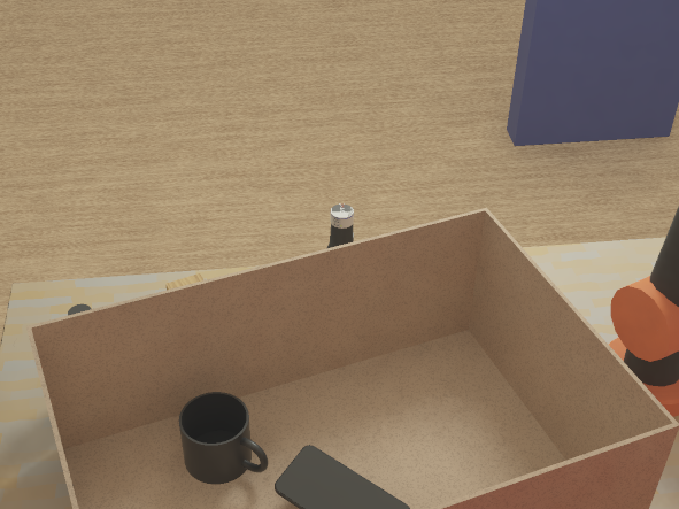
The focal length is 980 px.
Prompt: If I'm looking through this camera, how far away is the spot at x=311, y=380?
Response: 1.34 m

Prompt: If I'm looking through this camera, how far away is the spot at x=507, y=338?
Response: 1.32 m

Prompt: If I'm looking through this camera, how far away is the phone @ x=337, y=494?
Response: 1.15 m

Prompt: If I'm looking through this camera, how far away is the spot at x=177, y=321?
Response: 1.19 m

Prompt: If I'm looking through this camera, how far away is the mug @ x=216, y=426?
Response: 1.26 m

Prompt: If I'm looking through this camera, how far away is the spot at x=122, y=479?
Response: 1.21 m

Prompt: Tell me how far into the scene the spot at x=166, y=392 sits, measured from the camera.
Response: 1.26 m

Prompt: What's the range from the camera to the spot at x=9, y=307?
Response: 1.45 m

